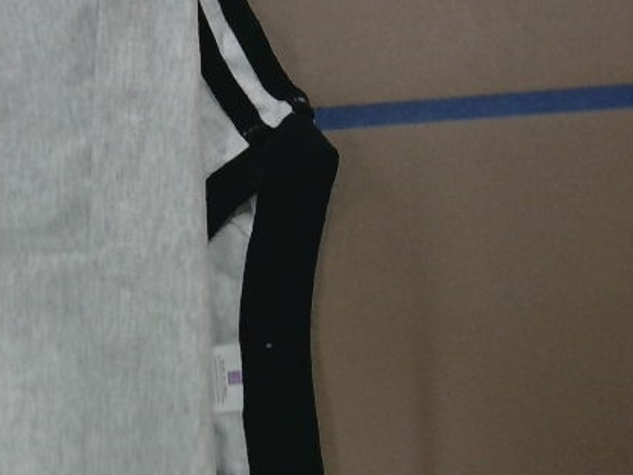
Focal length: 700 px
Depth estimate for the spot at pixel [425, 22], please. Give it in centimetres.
It's about 29.4 cm away.
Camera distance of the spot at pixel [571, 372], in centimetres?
Roughly 28.2 cm.
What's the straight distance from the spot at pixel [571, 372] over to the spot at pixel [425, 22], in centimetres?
15.1 cm
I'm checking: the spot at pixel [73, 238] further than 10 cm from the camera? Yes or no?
Yes
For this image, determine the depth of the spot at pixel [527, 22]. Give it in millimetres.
It's roughly 297 mm from the lens.
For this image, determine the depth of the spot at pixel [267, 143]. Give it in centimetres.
About 28.0 cm.
